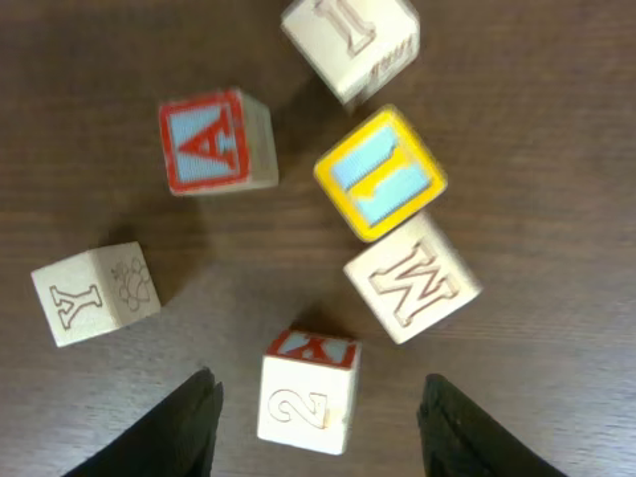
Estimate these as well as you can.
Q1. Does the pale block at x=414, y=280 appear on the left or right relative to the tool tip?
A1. right

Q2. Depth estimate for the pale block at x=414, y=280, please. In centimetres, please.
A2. 13.1

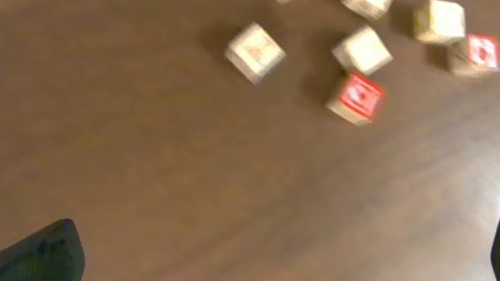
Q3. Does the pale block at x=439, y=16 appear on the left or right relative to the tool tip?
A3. right

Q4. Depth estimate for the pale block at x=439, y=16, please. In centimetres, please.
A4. 38.0

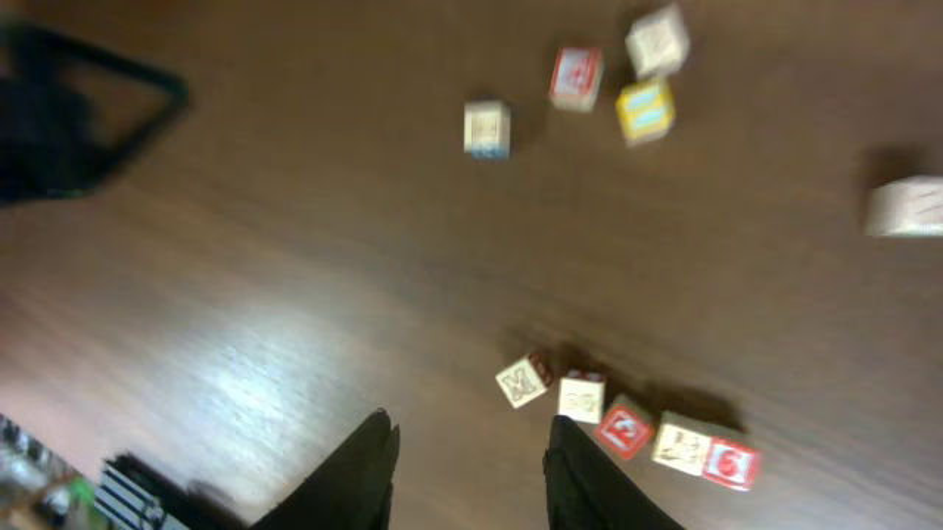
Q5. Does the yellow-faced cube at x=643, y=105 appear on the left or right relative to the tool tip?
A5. right

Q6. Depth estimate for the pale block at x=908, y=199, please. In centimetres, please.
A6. 28.2

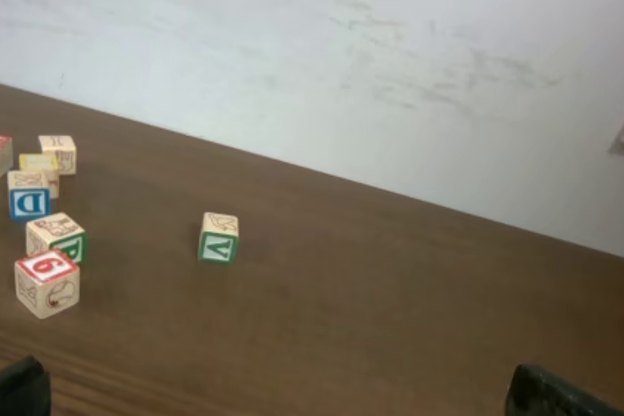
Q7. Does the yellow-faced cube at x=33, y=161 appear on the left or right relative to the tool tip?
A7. left

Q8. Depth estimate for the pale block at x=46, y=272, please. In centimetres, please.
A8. 30.8

